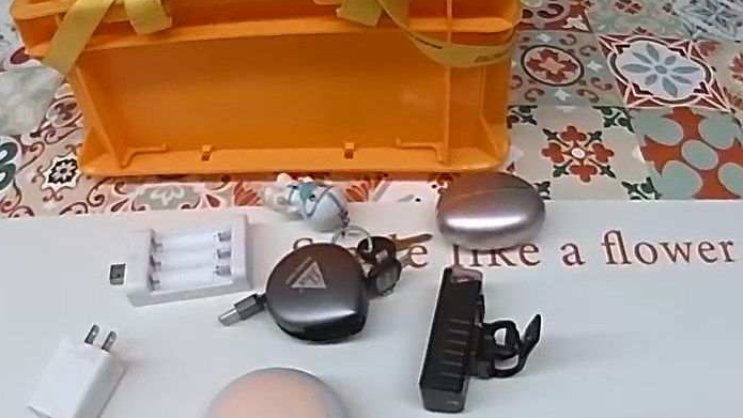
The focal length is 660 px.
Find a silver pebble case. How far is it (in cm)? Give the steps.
Location: (491, 209)
Endpoints: (437, 216), (544, 206)
Size in pixels = √((544 − 437)² + (216 − 206)²) = 107 px
True size ≈ 6.2 cm
Depth = focal length × true size ÷ size in pixels = 660 × 6.2 ÷ 107 = 38.2 cm
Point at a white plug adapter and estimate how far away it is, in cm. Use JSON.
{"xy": [77, 371], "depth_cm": 32.0}
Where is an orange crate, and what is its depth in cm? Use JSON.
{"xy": [282, 52], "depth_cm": 35.8}
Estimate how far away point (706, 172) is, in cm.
41.4
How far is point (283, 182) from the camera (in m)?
0.405
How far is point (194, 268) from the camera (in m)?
0.378
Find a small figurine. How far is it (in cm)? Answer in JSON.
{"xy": [308, 198], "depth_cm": 38.3}
